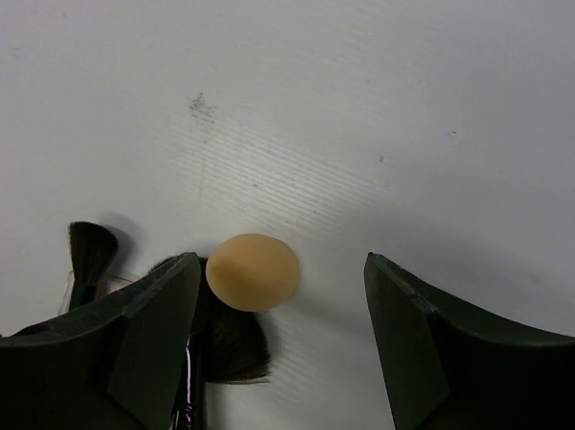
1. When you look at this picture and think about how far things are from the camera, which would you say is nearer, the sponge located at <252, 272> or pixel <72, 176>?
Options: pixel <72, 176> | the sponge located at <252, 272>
the sponge located at <252, 272>
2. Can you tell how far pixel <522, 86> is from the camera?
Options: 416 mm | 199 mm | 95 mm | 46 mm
199 mm
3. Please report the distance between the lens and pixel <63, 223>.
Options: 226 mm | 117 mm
226 mm
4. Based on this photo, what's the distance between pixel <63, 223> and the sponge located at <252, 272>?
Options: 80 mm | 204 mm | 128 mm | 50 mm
128 mm
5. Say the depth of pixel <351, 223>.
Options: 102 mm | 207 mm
207 mm
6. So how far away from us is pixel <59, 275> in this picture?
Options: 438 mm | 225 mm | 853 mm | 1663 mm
225 mm
